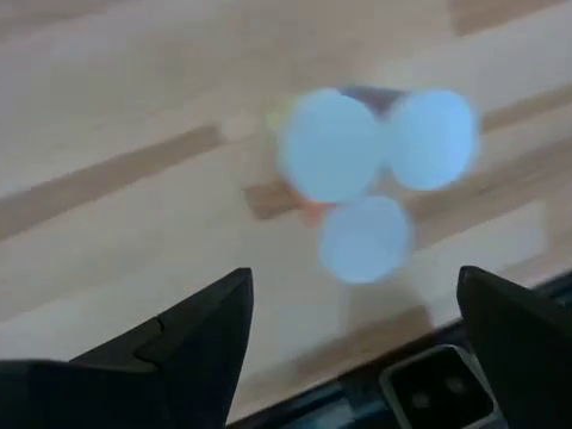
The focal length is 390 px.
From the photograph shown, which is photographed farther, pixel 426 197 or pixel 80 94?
pixel 426 197

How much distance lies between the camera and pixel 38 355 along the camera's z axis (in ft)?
0.53

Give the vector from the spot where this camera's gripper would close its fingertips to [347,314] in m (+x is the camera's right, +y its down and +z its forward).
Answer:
(0.010, 0.028, 0.076)

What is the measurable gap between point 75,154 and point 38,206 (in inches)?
0.92

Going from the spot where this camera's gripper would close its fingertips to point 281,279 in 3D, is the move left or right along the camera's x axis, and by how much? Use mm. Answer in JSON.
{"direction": "left", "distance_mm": 22}

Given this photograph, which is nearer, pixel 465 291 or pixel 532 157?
pixel 465 291

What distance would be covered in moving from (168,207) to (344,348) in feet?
0.36

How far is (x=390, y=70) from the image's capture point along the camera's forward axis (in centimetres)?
14.5

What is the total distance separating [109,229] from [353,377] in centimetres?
13.7

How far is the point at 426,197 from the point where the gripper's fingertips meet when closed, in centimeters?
7.9

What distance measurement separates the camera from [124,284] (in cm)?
15.8

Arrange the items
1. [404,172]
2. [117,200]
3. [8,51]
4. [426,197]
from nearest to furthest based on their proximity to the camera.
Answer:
[404,172], [8,51], [117,200], [426,197]

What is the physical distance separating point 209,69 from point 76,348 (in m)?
0.12

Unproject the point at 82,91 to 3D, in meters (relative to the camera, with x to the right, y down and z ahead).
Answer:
(-0.066, -0.040, 0.131)

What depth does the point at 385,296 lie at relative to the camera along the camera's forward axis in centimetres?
18.4

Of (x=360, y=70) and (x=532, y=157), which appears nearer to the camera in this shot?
(x=360, y=70)

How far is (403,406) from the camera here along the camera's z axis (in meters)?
0.20

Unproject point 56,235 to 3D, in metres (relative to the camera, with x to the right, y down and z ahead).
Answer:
(-0.082, 0.008, 0.147)

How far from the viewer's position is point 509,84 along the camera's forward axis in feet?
0.51

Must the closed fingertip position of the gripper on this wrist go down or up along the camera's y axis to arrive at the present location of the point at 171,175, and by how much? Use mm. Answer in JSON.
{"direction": "up", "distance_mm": 34}

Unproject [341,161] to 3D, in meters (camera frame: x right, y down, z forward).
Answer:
(0.013, -0.012, 0.091)

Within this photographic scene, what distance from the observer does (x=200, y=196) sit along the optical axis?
15.0 cm

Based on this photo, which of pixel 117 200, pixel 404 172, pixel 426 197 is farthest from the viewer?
pixel 426 197

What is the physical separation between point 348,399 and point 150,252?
0.13 m

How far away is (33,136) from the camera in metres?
0.13

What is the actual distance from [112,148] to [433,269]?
14.8 centimetres

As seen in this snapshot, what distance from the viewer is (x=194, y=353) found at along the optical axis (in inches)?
2.78
